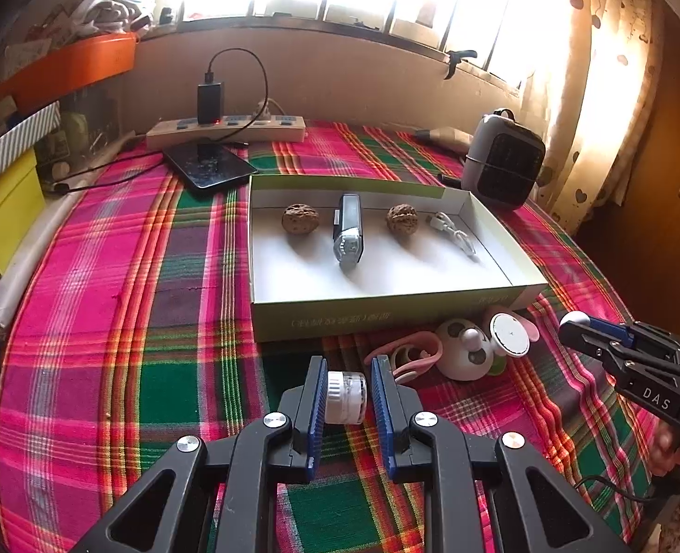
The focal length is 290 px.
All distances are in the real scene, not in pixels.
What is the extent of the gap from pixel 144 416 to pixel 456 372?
7.34 inches

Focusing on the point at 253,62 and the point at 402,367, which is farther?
the point at 253,62

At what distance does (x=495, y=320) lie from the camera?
169 millimetres

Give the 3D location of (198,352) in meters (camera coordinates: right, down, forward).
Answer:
(-0.085, 0.044, 0.151)

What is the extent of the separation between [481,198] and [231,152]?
34.5cm

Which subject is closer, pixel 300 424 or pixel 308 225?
pixel 300 424

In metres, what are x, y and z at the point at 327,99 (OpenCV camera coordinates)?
(-0.028, -0.372, 0.521)

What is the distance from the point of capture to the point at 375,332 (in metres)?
0.183

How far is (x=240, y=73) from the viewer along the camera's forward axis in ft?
1.419

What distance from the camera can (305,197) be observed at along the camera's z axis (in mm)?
263

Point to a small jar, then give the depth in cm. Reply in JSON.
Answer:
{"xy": [345, 397], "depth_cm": 12.0}

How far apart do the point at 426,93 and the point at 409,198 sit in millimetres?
442

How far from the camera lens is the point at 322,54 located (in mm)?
447

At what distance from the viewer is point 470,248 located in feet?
0.880

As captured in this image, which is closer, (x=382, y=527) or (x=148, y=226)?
(x=382, y=527)

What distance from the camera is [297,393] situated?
0.305 feet

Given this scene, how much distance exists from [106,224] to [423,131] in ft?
1.908

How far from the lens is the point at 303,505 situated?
0.339 ft
